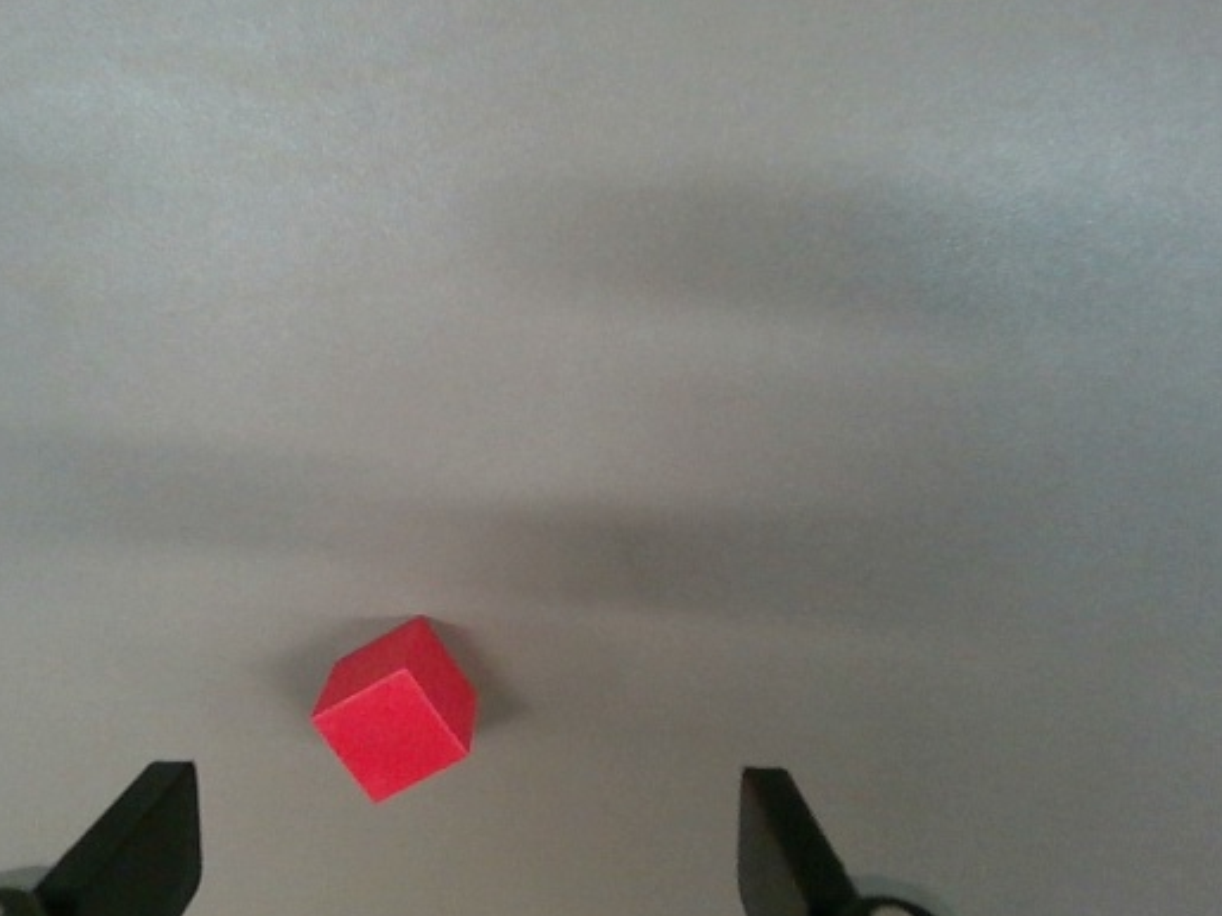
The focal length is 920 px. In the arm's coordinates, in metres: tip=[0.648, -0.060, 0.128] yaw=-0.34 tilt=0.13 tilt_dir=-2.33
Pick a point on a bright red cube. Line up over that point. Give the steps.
Bright red cube: pixel (392, 710)
Where the gripper would land: (517, 595)
Gap right in the image ≈ -0.034 m
Gap up in the image ≈ -0.024 m
Image right, in the arm's axes = (cos(yaw), sin(yaw)) = (cos(-0.34), sin(-0.34)) = (0.943, -0.333)
Image up, in the arm's axes = (-sin(yaw), cos(yaw)) = (0.333, 0.943)
Move = gap right * image right + gap up * image up = -0.034 * (0.943, -0.333) + (-0.024) * (0.333, 0.943) = (-0.040, -0.011) m
Goal = tip + move = (0.648, -0.060) + (-0.040, -0.011) = (0.608, -0.071) m
Distance to move = sqrt((-0.040)^2 + (-0.011)^2) = 0.041 m
Lined up before moving (within 0.02 m)? 0.041 >= 0.02, so no
